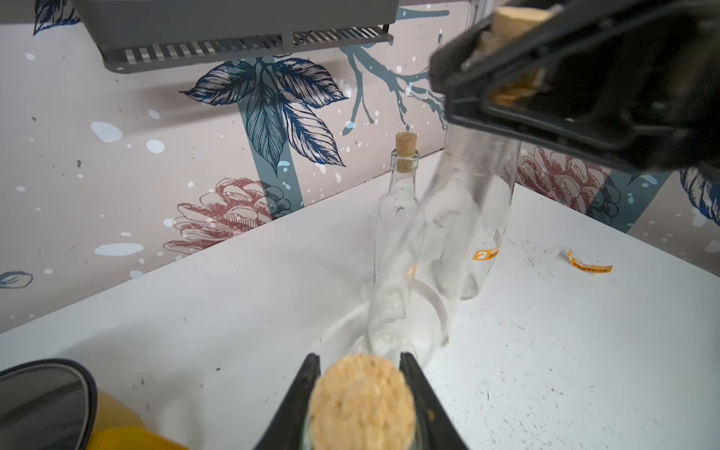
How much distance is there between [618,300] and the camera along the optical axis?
1.402ft

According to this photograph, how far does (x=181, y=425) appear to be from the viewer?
1.019 feet

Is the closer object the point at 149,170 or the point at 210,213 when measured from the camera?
the point at 149,170

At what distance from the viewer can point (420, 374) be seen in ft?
0.258

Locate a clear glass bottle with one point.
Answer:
(483, 186)

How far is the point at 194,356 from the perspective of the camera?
0.371 meters

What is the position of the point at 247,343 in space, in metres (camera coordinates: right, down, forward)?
(-0.169, 0.176, 0.385)

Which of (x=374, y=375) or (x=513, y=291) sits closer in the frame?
(x=374, y=375)

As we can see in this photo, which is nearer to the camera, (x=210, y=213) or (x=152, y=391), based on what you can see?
(x=152, y=391)

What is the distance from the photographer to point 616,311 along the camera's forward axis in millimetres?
414

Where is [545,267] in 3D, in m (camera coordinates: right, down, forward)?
(0.358, 0.085, 0.483)

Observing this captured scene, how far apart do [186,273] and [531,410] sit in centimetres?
58.8

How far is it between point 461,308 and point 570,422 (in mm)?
171

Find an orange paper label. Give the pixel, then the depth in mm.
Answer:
[484,254], 360 mm

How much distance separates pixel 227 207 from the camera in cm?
55.8

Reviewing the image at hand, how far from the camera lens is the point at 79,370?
9.54 inches

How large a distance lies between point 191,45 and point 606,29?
0.365 meters

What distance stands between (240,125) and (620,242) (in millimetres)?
811

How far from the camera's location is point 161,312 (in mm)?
425
